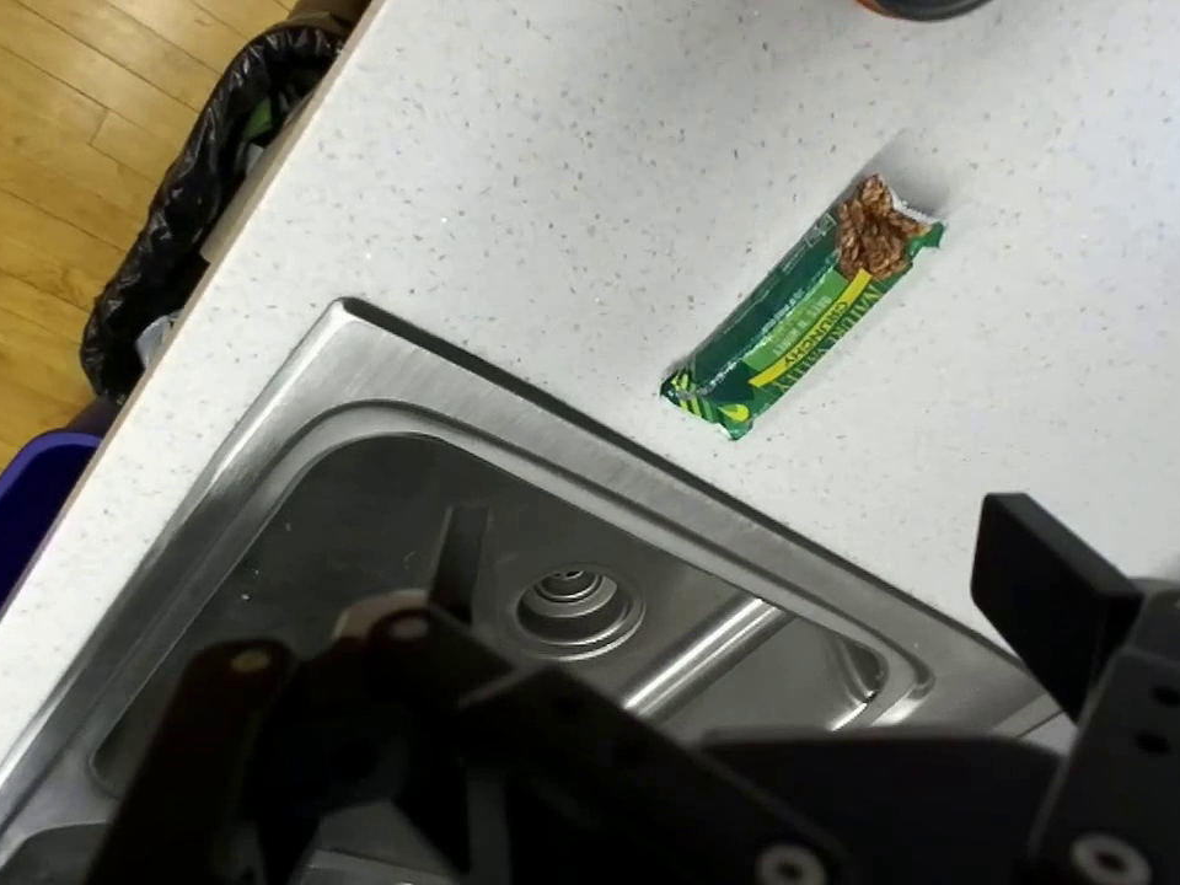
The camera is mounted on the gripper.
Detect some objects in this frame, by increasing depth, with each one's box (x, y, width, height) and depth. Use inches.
- green granola bar: [661, 195, 283, 245]; 14.4 in
- black trash bag: [79, 14, 275, 388]; 26.2 in

